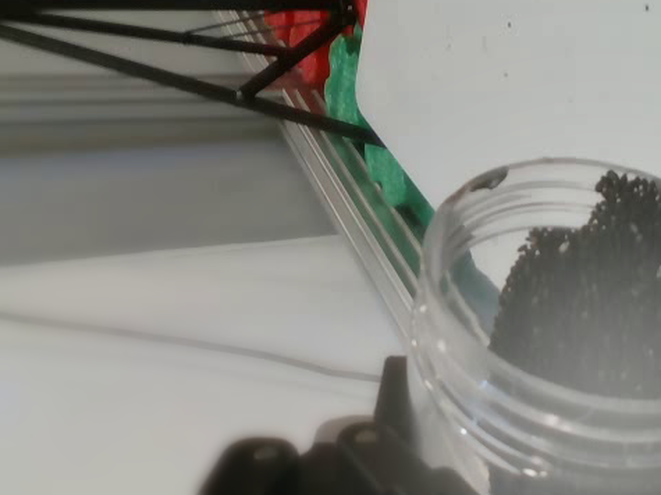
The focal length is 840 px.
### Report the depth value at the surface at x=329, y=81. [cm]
Approximately 110.1 cm.

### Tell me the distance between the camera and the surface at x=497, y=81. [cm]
Approximately 63.4 cm.

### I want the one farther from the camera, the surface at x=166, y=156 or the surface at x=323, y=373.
The surface at x=166, y=156.

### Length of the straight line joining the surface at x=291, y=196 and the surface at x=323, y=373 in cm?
Approximately 31.5 cm.

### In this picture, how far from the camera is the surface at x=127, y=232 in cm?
Approximately 99.7 cm.

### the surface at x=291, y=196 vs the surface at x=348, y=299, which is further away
The surface at x=291, y=196.

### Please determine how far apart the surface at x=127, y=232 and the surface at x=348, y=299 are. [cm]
Approximately 27.1 cm.

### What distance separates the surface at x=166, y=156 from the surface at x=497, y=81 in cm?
Approximately 60.7 cm.

